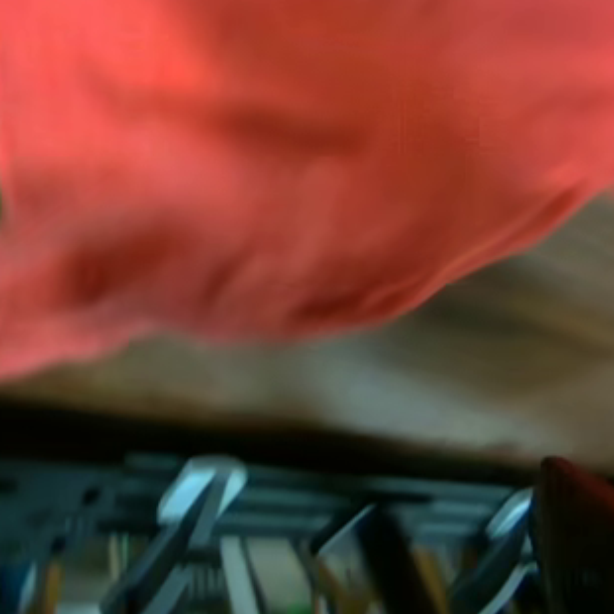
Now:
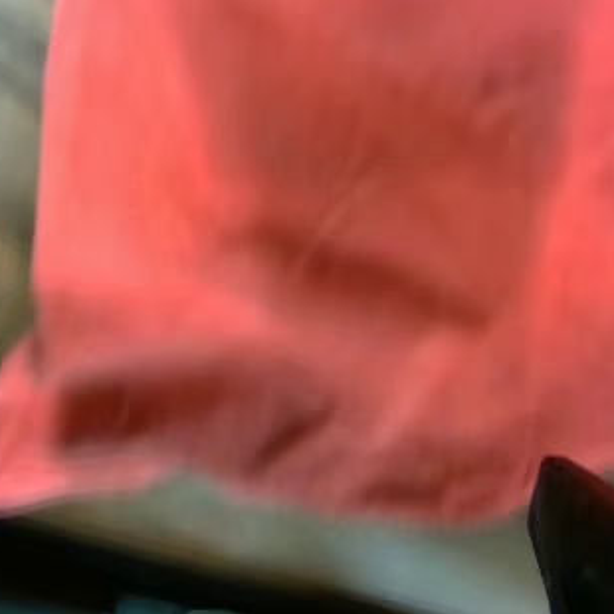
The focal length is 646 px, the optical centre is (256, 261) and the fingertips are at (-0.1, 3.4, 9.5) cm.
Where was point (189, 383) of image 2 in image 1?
[138, 239]
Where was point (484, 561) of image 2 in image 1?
[433, 377]
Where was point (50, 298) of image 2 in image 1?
[9, 186]
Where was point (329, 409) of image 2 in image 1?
[251, 241]
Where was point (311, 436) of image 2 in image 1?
[243, 268]
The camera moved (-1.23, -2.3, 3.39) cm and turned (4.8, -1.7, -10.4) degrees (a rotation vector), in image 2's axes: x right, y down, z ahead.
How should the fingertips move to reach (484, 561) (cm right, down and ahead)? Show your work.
Same point in image 1: (433, 377)
Lens distortion: small
Without the rotation = (433, 377) rotated by (-4.8, 1.7, 10.4) degrees = (428, 468)
Shift in y = 468 - 561 = -93 px
Pixels from centre = 468 - 261 = 207 px
Depth = (focal length * move down - pixels from centre * move ahead) / shift = (646 * (-2.3) - 207 * 3.39) / (-93) = (-1485.8 - 701.73) / (-93) = -2187.53 / (-93) = 23.5 cm
Right of the camera ≈ 8.4 cm
Down from the camera ≈ 11.1 cm
Offset = (right, down, depth) - fingertips = (8.4, 11.1, 23.5) - (-0.1, 3.4, 9.5) = (8.5, 7.7, 14.0) cm
Between the fingers? no
